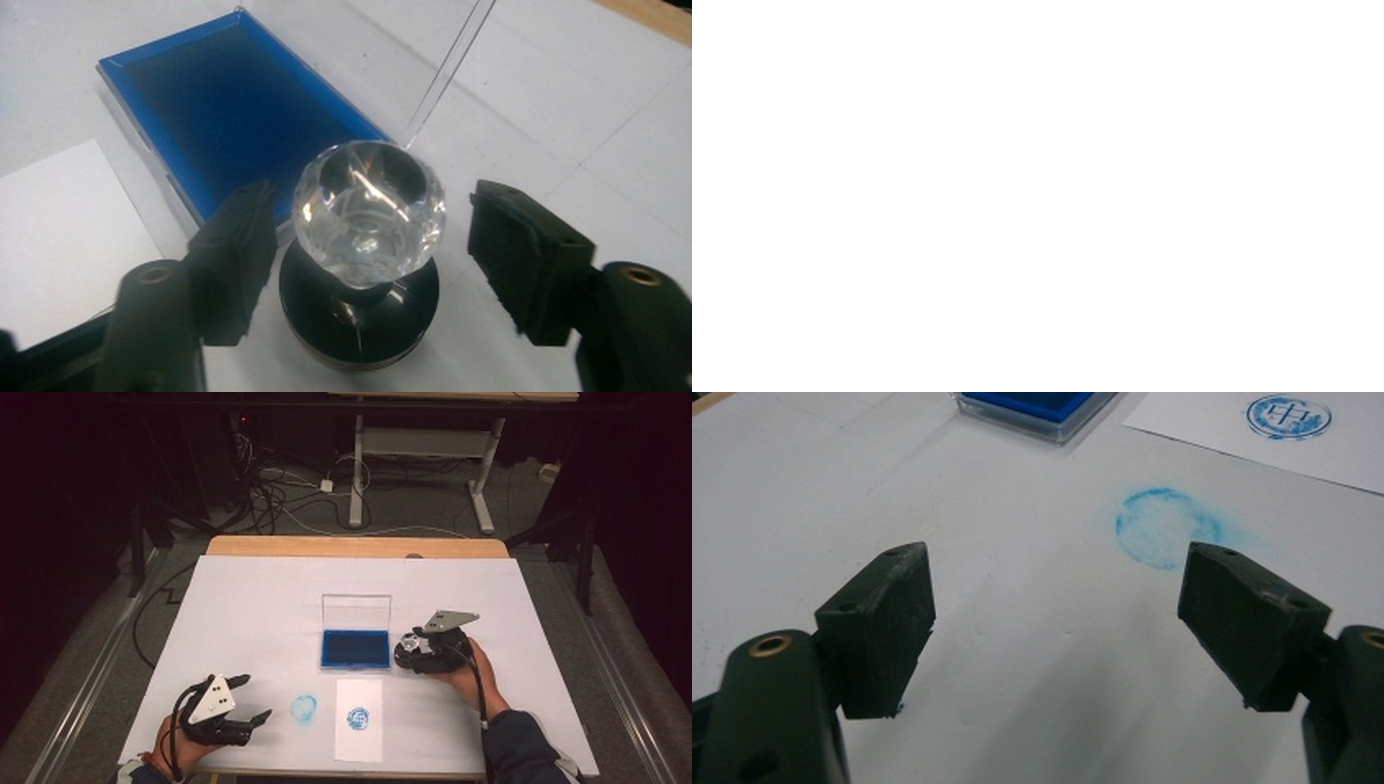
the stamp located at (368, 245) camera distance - 74 millimeters
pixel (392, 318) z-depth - 107 millimeters
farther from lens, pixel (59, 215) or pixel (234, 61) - Pixel (234, 61)
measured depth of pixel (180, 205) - 153 millimeters
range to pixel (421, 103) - 196 millimeters
